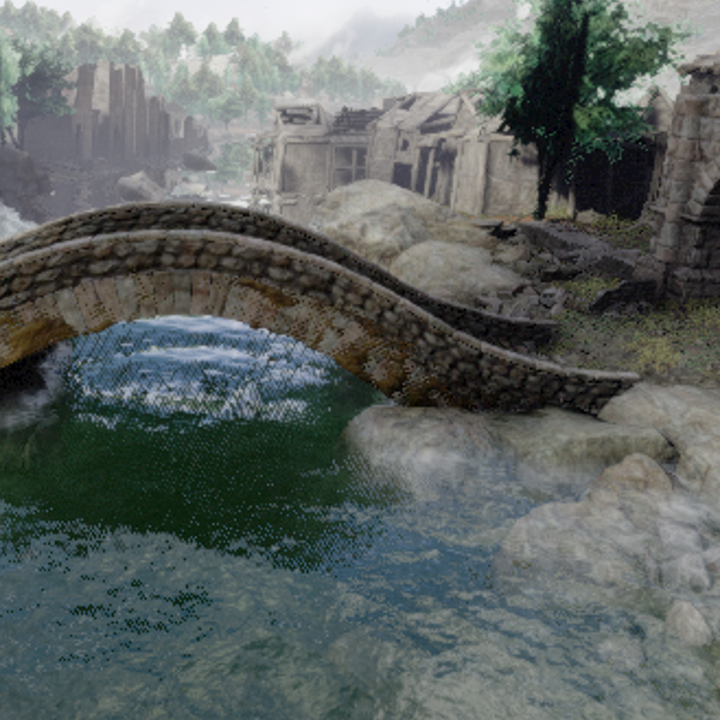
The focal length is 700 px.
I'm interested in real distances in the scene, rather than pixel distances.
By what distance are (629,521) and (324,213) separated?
36.8m

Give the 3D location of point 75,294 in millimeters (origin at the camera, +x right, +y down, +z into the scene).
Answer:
(-5451, -1303, 13063)

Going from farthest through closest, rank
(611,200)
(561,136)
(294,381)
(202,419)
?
1. (611,200)
2. (561,136)
3. (294,381)
4. (202,419)

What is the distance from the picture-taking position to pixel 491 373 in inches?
623

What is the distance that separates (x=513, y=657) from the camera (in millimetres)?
10711

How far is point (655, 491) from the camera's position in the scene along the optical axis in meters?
13.3

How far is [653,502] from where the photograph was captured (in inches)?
511

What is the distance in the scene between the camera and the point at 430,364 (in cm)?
1540

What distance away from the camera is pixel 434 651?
10.8 m

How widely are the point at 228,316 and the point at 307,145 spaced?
61955 millimetres

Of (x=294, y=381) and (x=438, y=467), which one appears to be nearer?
(x=438, y=467)

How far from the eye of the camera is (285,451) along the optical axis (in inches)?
630

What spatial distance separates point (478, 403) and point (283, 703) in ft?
25.9

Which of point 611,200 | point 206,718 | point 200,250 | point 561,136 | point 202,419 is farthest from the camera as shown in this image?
point 611,200

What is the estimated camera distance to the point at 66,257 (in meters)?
12.8

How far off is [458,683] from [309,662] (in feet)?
6.61

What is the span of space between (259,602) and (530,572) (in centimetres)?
427

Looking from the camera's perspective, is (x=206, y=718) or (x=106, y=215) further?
(x=106, y=215)

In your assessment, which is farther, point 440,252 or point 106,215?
point 440,252

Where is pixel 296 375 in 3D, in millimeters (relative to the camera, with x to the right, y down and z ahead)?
(-1837, 294, 20158)

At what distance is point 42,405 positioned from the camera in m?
14.9

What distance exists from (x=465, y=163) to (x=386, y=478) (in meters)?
37.8

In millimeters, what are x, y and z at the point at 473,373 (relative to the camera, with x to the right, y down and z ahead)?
(2445, 158, 15725)
